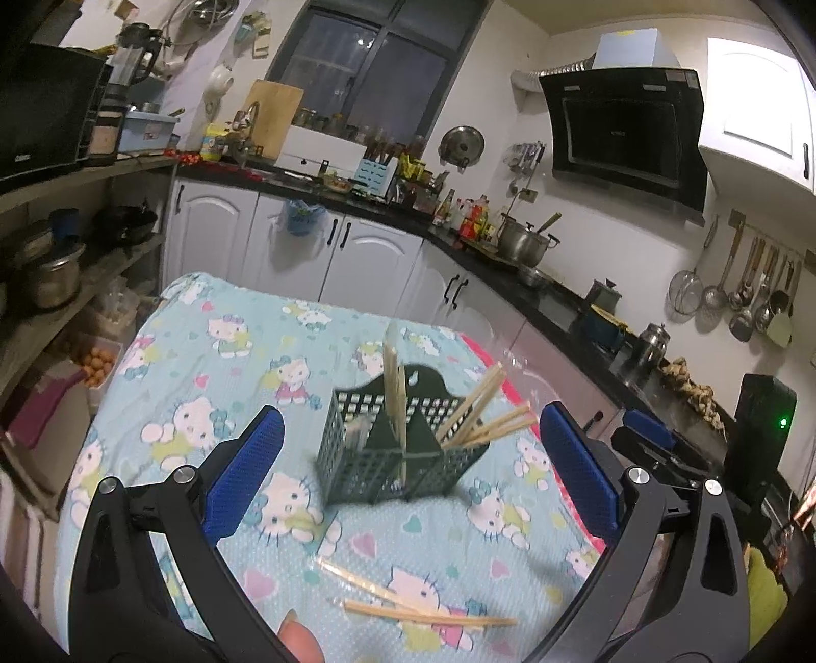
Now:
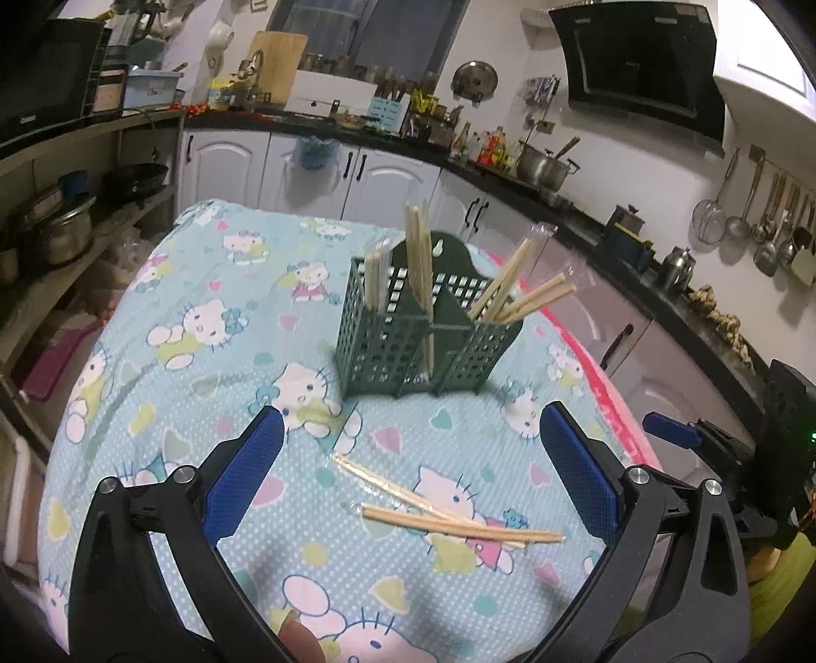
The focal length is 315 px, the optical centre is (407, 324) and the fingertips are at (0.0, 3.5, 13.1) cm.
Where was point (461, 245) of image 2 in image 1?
[435, 370]
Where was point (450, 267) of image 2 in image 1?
[424, 392]
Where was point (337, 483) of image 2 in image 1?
[322, 582]
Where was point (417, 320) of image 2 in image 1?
[392, 453]
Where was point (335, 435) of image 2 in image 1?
[319, 541]
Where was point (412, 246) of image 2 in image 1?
[389, 381]
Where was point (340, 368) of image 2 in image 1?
[322, 479]
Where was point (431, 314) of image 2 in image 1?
[404, 444]
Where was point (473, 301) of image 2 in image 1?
[444, 417]
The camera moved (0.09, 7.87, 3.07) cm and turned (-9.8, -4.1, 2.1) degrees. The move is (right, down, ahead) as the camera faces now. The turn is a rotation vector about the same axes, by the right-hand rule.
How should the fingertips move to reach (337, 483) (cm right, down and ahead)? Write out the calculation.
Same point in image 1: (322, 582)
Lens distortion: too large to triangulate
Depth ≈ 23.2 cm
Right of the camera ≈ -5.8 cm
Down from the camera ≈ 13.1 cm
From the fingertips = (right, down, depth) − fingertips = (-5.8, 13.1, 23.2) − (0.0, 3.5, 13.1) = (-5.8, 9.6, 10.1) cm
Between the fingers? no
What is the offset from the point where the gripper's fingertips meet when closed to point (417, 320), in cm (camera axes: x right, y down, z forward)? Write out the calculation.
Same point in image 1: (392, 453)
Lens distortion: too large to triangulate
Depth ≈ 27.5 cm
Right of the camera = (x − centre x) × depth / focal length = (417 − 407) × 27.5 / 315 = 0.9 cm
Down from the camera = (y − centre y) × depth / focal length = (320 − 324) × 27.5 / 315 = -0.3 cm
From the fingertips = (right, down, depth) − fingertips = (0.9, -0.3, 27.5) − (0.0, 3.5, 13.1) = (0.9, -3.8, 14.4) cm
Between the fingers? no
